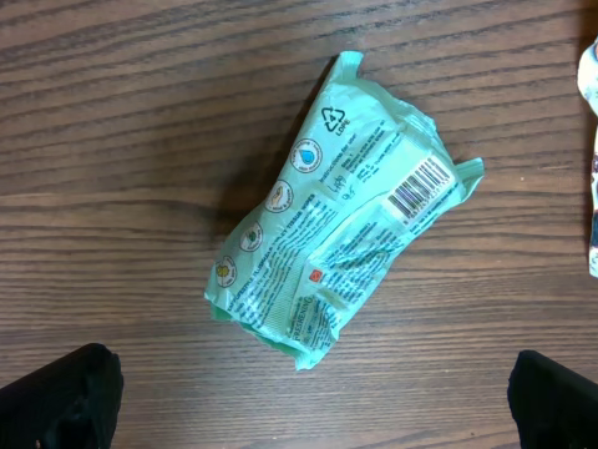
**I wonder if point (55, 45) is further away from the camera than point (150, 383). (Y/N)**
N.

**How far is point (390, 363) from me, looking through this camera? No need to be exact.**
0.23 meters.

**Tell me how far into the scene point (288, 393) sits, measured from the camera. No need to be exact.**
0.24 meters.

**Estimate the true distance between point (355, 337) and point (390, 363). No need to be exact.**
0.03 meters.

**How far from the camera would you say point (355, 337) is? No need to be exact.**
0.22 meters.

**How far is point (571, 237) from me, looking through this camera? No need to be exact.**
0.20 meters.

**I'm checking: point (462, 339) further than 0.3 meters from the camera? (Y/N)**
N.

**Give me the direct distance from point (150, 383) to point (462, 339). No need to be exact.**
0.18 meters.

